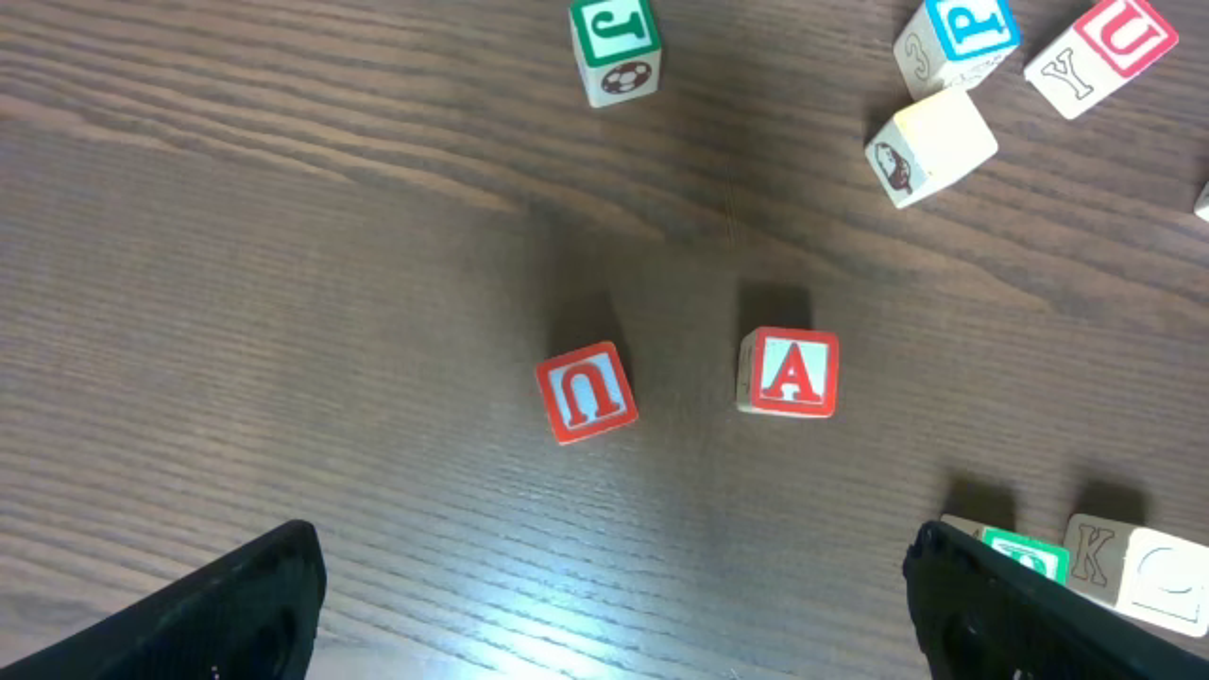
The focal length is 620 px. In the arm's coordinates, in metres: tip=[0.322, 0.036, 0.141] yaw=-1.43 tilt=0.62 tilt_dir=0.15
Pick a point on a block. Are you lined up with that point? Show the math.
Block: pixel (580, 376)
Spot straight below the gripper: (607, 488)
Error right in the picture ~ -0.009 m
Error up in the picture ~ 0.041 m
Picture right, in the arm's axes = (cos(yaw), sin(yaw)) = (cos(-1.43), sin(-1.43)) = (0.140, -0.990)
Picture up, in the arm's axes = (-sin(yaw), cos(yaw)) = (0.990, 0.140)
Move = error right * picture right + error up * picture up = -0.009 * (0.140, -0.990) + 0.041 * (0.990, 0.140) = (0.039, 0.015) m
Goal = tip + move = (0.322, 0.036) + (0.039, 0.015) = (0.361, 0.051) m
Distance to move = sqrt(0.039**2 + 0.015**2) = 0.042 m
Lined up (within 0.02 m)? 0.042 >= 0.02, so no
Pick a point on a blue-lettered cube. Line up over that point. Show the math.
Blue-lettered cube: pixel (958, 38)
Spot straight below the gripper: (607, 488)
Error right in the picture ~ 0.132 m
Error up in the picture ~ 0.172 m
Picture right, in the arm's axes = (cos(yaw), sin(yaw)) = (cos(-1.43), sin(-1.43)) = (0.140, -0.990)
Picture up, in the arm's axes = (-sin(yaw), cos(yaw)) = (0.990, 0.140)
Move = error right * picture right + error up * picture up = 0.132 * (0.140, -0.990) + 0.172 * (0.990, 0.140) = (0.189, -0.107) m
Goal = tip + move = (0.322, 0.036) + (0.189, -0.107) = (0.511, -0.071) m
Distance to move = sqrt(0.189**2 + (-0.107)**2) = 0.217 m
Already lined up (within 0.02 m)? 0.217 >= 0.02, so no
